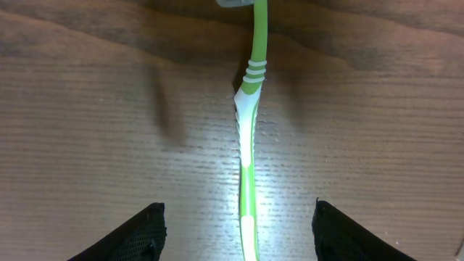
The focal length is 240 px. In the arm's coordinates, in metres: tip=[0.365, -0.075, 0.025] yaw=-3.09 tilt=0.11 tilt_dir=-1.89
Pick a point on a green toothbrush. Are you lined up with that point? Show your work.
Green toothbrush: pixel (247, 97)
Where the gripper would land: (230, 168)
Gap right in the image ≈ 0.007 m
Gap up in the image ≈ 0.043 m
Image right, in the arm's axes = (cos(yaw), sin(yaw)) = (cos(-3.09), sin(-3.09)) = (-0.999, -0.052)
Image up, in the arm's axes = (-sin(yaw), cos(yaw)) = (0.052, -0.999)
Move = gap right × image right + gap up × image up = 0.007 × (-0.999, -0.052) + 0.043 × (0.052, -0.999) = (-0.005, -0.043) m
New position = tip + move = (0.365, -0.075) + (-0.005, -0.043) = (0.360, -0.118) m
Distance to move = √((-0.005)² + (-0.043)²) = 0.043 m
Lined up (within 0.02 m)? 0.043 ≥ 0.02, so no
